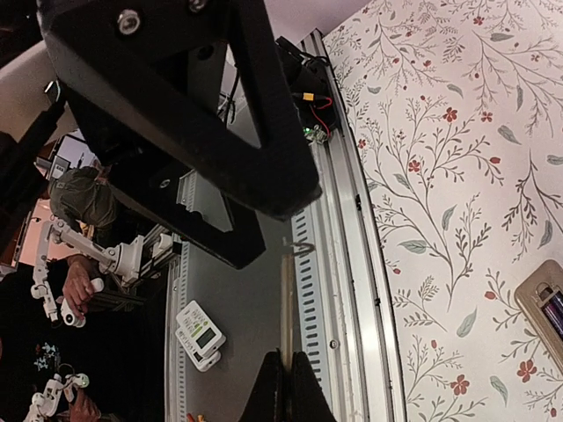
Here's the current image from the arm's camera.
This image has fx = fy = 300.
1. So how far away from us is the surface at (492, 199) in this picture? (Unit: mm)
242 mm
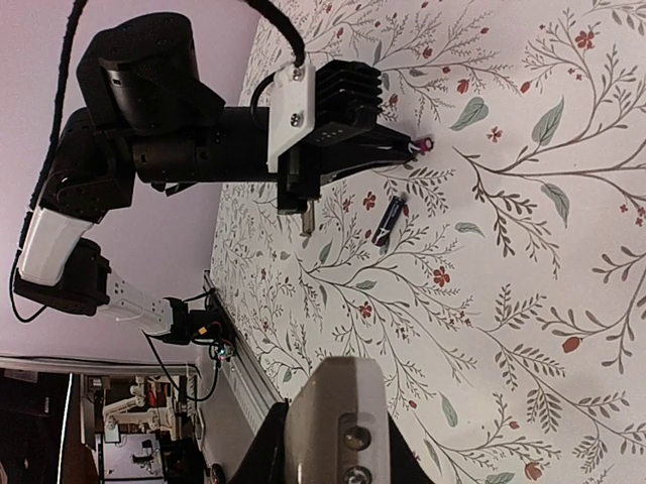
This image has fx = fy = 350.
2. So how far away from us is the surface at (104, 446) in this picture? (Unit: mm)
3102 mm
